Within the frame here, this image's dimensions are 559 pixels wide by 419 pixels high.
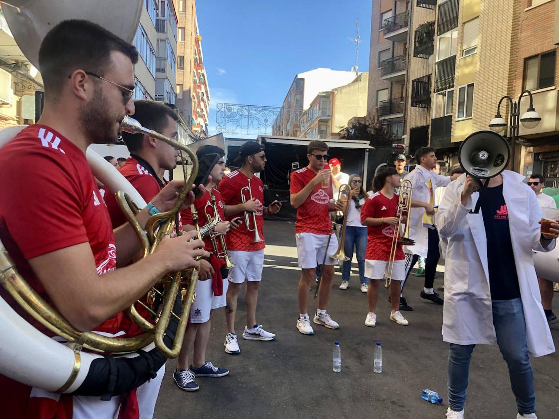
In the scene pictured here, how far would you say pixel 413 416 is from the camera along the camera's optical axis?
312cm

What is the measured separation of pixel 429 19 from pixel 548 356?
28.5 meters

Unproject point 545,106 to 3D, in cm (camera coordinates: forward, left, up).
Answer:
(1505, -967, 373)

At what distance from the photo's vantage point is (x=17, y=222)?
3.39 feet

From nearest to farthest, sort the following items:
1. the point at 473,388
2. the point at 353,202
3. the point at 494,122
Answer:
the point at 473,388 → the point at 353,202 → the point at 494,122

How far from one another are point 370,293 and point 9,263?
4.66 m

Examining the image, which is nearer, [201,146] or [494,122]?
[201,146]

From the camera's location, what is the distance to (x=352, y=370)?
12.7ft

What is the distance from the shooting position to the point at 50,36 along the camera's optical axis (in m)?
1.28

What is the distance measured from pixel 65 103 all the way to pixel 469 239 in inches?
104

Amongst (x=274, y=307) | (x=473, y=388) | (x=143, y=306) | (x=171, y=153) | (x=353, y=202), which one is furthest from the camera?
(x=353, y=202)

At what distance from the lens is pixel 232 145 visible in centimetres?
1960

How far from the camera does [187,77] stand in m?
48.1

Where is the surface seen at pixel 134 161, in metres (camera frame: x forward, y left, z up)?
(2.32, 0.82, 0.27)

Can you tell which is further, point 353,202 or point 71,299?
point 353,202

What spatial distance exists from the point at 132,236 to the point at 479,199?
2381 millimetres

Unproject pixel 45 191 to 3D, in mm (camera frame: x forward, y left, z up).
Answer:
(1052, 604, 47)

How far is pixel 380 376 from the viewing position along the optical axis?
3788mm

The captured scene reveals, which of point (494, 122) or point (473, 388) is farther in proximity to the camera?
point (494, 122)

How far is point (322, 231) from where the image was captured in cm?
495

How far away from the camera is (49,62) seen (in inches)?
49.7

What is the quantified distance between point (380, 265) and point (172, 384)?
2.85 m

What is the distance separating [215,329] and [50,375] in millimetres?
4042
